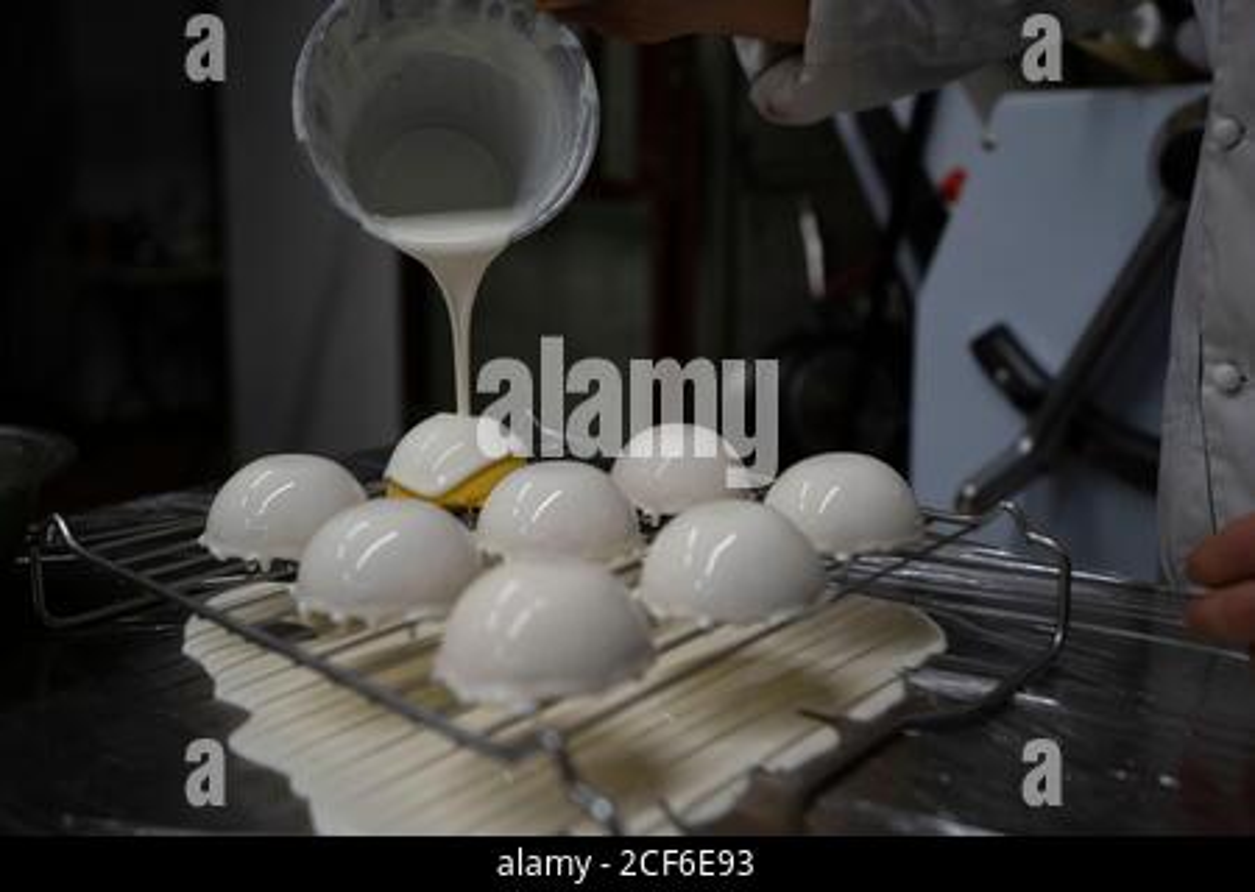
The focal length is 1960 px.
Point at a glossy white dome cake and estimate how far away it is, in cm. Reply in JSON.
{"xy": [542, 634], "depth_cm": 62.5}
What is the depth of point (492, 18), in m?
0.880
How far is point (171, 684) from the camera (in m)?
0.737
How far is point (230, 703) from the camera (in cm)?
72.0
